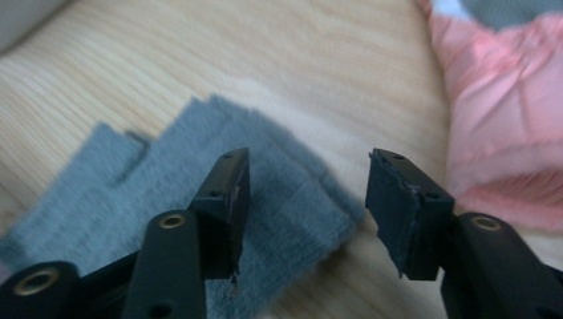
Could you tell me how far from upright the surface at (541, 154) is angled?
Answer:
51°
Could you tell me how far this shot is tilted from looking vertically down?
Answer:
26°
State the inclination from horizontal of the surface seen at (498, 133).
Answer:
47°
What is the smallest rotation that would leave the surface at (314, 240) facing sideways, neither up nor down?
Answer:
82°
